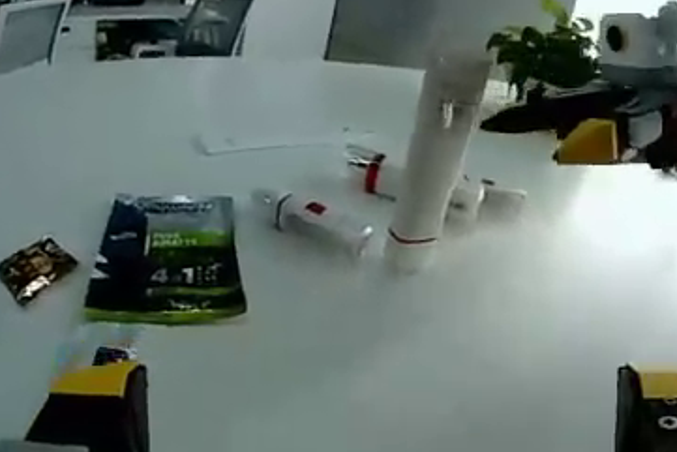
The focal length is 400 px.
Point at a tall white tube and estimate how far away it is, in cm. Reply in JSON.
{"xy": [454, 81], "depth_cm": 26.4}
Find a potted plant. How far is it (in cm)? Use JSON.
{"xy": [557, 57], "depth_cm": 92.5}
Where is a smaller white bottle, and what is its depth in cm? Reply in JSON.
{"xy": [304, 216], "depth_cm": 32.9}
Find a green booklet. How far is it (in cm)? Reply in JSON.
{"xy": [165, 269], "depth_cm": 25.9}
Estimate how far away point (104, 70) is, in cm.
67.5
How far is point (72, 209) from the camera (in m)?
0.284
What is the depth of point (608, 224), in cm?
52.7
